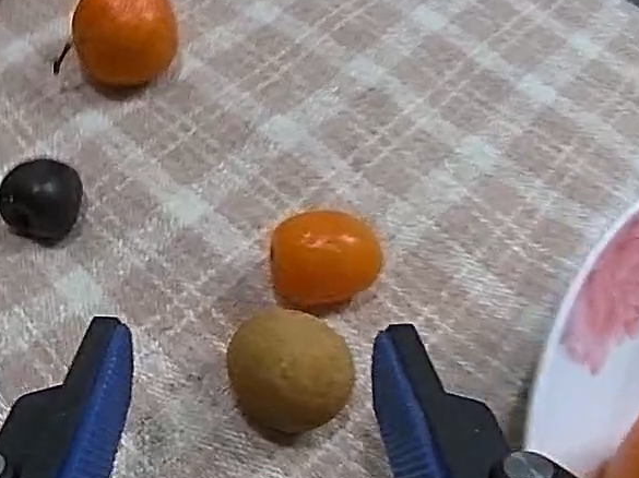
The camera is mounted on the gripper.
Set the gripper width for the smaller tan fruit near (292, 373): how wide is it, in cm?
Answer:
I'd say 2.7 centimetres.
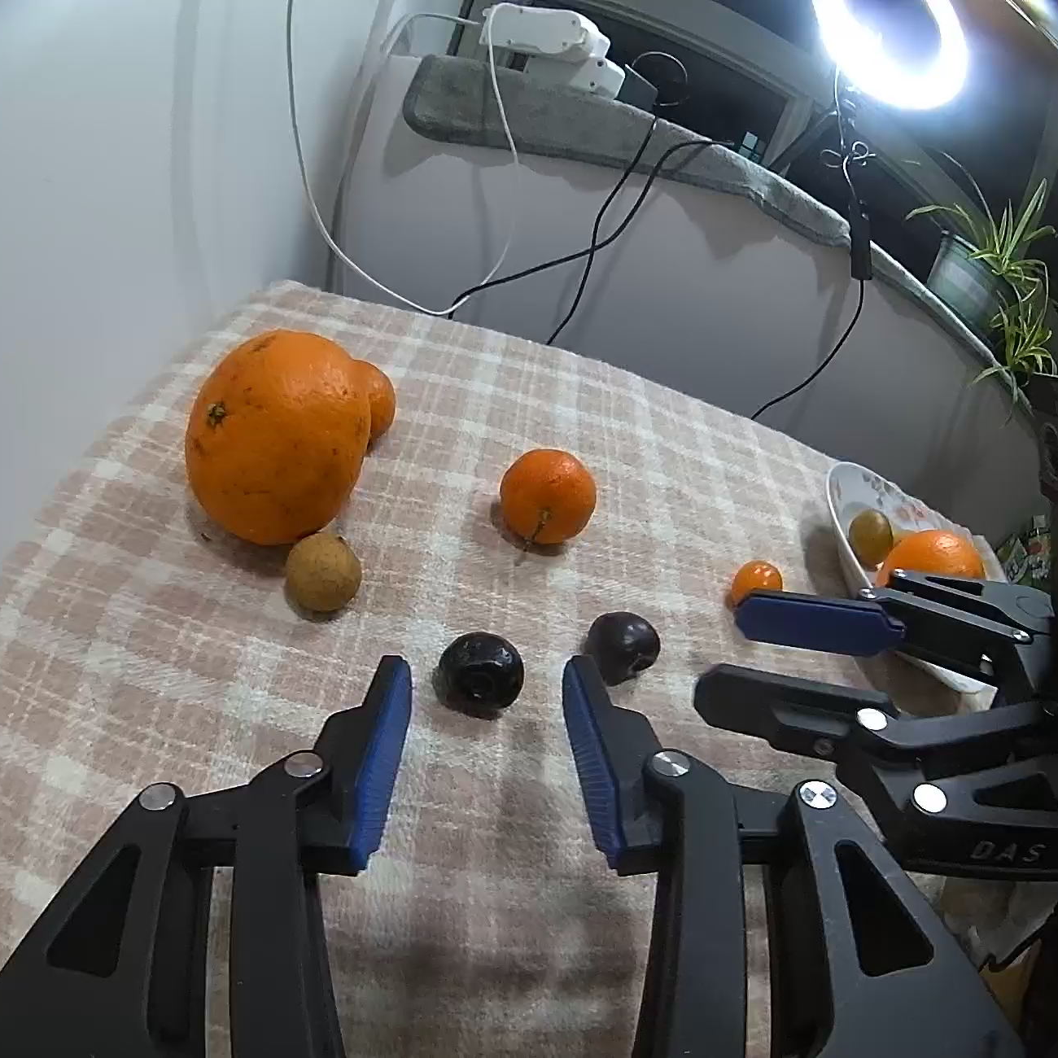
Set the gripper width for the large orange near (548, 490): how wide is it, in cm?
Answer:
I'd say 3.7 centimetres.
